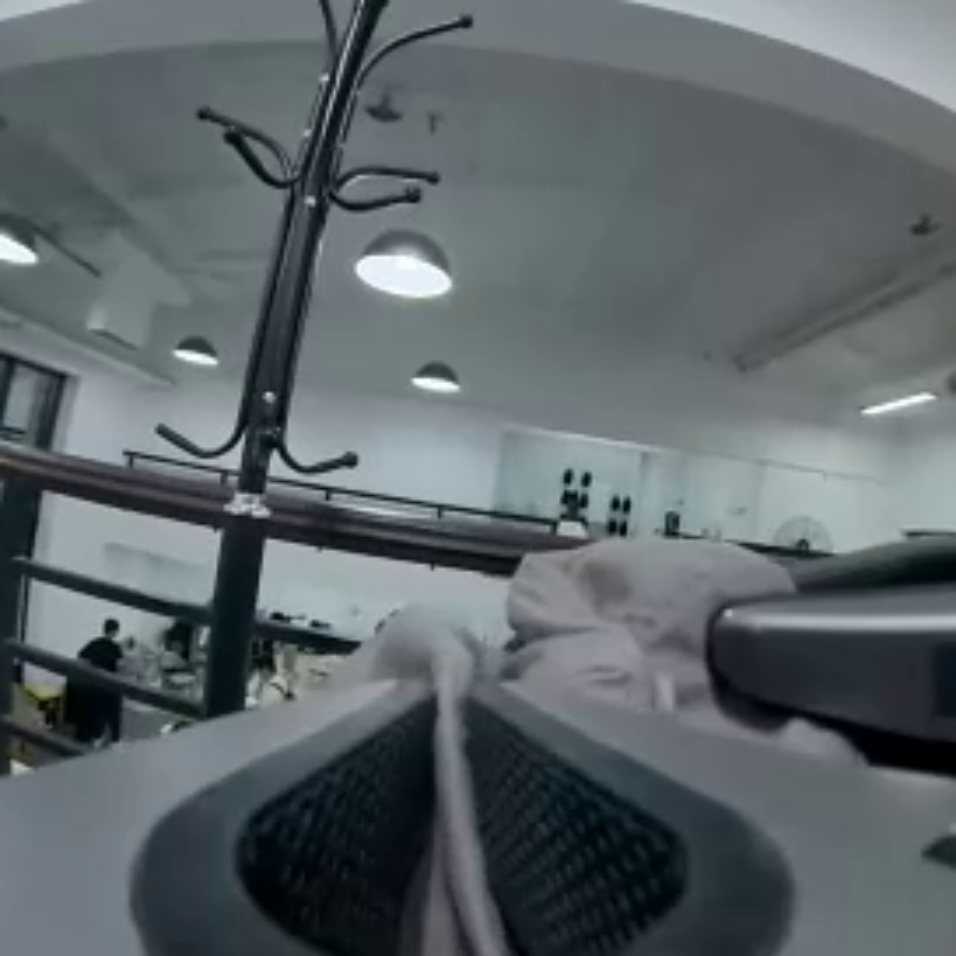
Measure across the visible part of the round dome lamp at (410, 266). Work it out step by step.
Physical size ≈ 47.2 cm
Edges: (355, 266), (446, 266)
Size in the image = 446 - 355 = 91 px
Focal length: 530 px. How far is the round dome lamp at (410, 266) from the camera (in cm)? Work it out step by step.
Distance from the camera = focal length * physical size / size in the image = 530 * 47.2 / 91 = 274.9 cm
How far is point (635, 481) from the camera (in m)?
6.247
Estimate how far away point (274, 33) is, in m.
1.167
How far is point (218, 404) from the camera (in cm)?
581.9
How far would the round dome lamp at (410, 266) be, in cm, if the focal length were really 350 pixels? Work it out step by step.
Distance from the camera = focal length * physical size / size in the image = 350 * 47.2 / 91 = 181.5 cm
